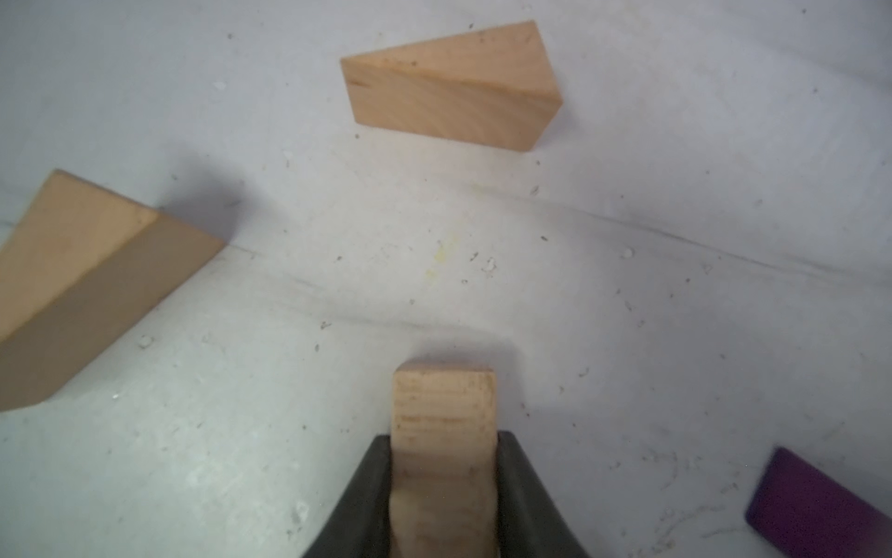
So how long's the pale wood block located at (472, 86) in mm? 67 millimeters
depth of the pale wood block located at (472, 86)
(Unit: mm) 93 millimeters
